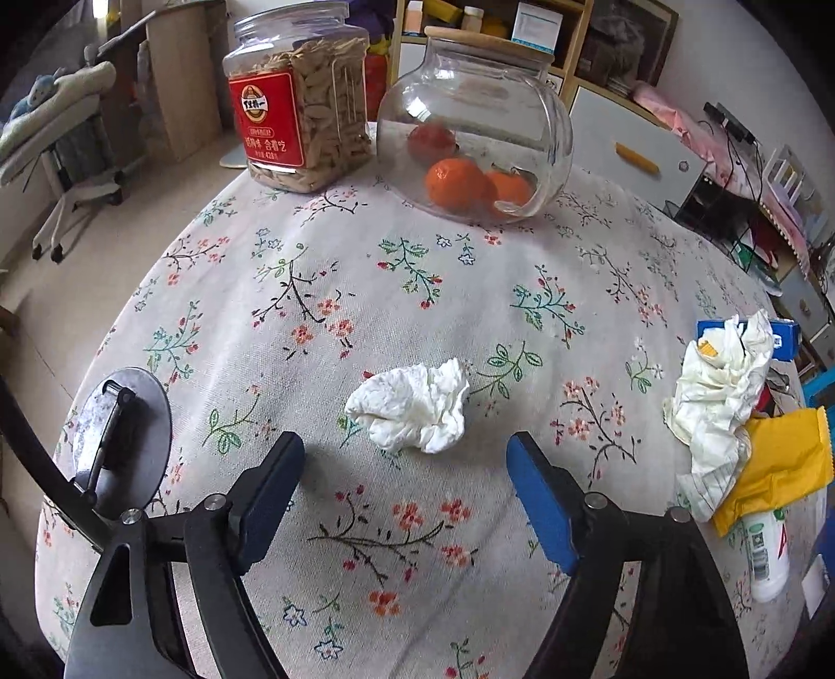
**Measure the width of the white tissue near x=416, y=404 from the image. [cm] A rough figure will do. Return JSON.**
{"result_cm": 4}

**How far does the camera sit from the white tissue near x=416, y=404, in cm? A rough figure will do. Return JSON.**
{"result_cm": 11}

